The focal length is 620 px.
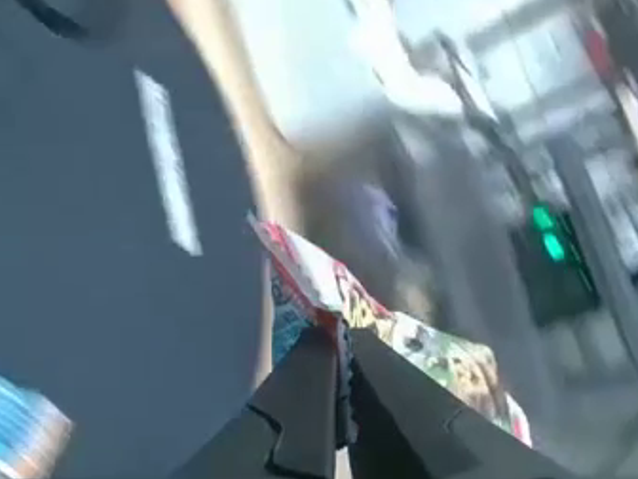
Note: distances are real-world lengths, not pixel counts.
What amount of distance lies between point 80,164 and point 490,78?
347.6 cm

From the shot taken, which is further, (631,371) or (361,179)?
(631,371)

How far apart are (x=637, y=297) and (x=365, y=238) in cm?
292.9

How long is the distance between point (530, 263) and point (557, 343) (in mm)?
530

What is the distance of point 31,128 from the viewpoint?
25.5cm

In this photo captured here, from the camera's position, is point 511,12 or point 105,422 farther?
point 511,12

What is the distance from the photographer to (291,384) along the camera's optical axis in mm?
82

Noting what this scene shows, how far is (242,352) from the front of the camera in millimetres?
311

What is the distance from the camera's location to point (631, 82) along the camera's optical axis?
3080mm

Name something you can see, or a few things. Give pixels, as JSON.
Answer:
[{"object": "orange-red granola bar", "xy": [376, 329]}]

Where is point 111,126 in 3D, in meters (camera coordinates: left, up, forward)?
(0.101, 0.055, 0.293)

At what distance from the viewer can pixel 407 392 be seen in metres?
0.080

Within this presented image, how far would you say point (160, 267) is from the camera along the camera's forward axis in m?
0.287

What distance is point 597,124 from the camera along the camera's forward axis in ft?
10.366

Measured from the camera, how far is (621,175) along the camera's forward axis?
3.071m

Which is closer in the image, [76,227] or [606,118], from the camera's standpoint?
[76,227]

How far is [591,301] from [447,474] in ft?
9.811

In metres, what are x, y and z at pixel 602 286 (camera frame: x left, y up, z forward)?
(-1.236, -0.205, 2.795)
